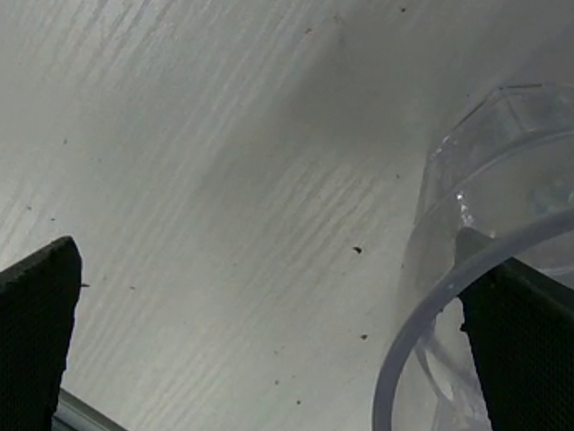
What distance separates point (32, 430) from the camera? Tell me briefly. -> Along the camera's viewing axis, point (32, 430) is 121 millimetres out.
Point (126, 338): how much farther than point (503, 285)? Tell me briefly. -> With point (503, 285) set to zero depth, point (126, 338) sits at 103 millimetres.
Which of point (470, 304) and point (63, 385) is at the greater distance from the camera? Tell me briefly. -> Between point (470, 304) and point (63, 385), the one lying at greater depth is point (63, 385).
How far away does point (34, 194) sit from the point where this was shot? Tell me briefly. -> The estimated depth of point (34, 194) from the camera is 203 millimetres.
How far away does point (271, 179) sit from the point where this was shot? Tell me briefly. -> The z-distance from the camera to point (271, 179) is 186 millimetres.
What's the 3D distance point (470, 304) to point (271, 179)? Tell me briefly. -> The distance from point (470, 304) to point (271, 179) is 69 millimetres.
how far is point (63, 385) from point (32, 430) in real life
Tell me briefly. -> Taking depth into account, point (32, 430) and point (63, 385) are 125 millimetres apart.
